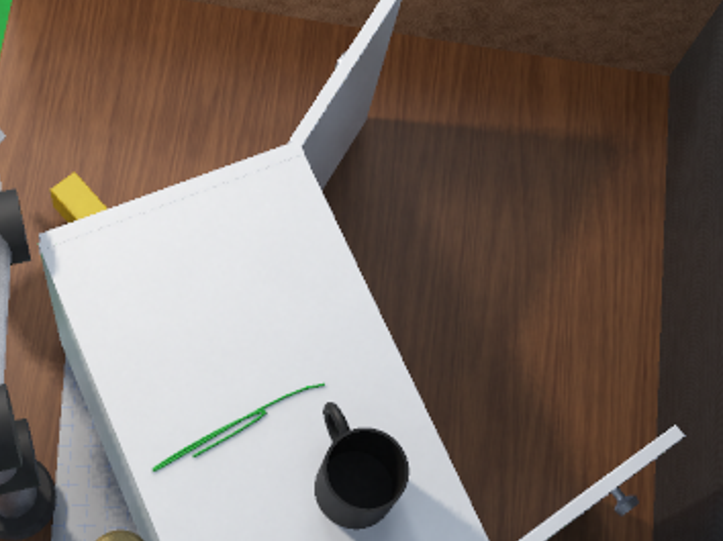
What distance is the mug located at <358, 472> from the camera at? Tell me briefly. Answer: The mug located at <358, 472> sits about 1.27 metres away.
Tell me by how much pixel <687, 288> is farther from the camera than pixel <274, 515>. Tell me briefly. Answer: Around 0.38 metres, I think.
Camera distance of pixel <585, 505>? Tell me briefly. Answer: Roughly 1.29 metres from the viewpoint.
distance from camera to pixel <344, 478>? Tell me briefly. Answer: Estimated at 1.27 metres.
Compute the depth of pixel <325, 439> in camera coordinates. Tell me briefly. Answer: 1.28 metres, roughly.
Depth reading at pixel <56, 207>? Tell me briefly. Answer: Somewhere near 1.65 metres.
